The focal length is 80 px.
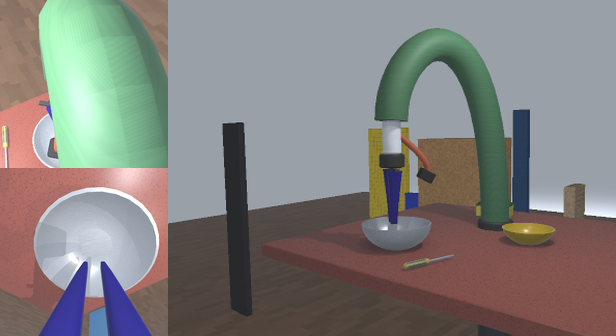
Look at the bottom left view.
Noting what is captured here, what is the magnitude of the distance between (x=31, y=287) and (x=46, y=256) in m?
0.15

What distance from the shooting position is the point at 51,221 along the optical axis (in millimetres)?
103

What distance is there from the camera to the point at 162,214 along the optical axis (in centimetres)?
11.6

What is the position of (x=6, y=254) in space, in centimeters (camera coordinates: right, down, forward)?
(-15.1, 0.5, 18.2)

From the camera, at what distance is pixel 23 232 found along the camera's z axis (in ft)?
0.51

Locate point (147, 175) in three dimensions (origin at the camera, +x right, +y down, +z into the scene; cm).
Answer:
(8.1, -9.8, 9.9)

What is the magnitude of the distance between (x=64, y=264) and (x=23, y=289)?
160 millimetres

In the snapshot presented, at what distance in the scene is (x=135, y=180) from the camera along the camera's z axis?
0.10 meters

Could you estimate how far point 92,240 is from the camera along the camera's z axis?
144 millimetres

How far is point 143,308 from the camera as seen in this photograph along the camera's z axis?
146.4cm

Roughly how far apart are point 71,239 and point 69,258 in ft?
0.11

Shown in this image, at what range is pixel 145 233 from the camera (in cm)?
9.8

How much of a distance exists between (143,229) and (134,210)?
0.03 m

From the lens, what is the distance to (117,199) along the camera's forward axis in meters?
0.08

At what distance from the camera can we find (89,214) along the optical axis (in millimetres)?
118

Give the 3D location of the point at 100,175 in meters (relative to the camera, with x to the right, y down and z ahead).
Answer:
(0.022, -0.099, 0.105)
